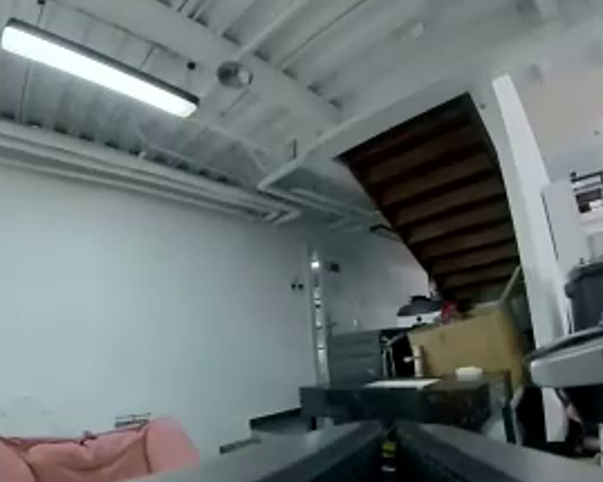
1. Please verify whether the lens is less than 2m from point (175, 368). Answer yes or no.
No
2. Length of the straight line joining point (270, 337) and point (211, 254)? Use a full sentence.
In the real scene, point (270, 337) and point (211, 254) are separated by 109cm, point to point.
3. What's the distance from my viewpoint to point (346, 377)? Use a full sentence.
The range from the camera to point (346, 377) is 236cm.
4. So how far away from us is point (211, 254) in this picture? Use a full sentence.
Point (211, 254) has a depth from the camera of 355cm.
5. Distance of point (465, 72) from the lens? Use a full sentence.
The camera sees point (465, 72) at a depth of 188cm.
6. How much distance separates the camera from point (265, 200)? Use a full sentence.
The depth of point (265, 200) is 357cm.
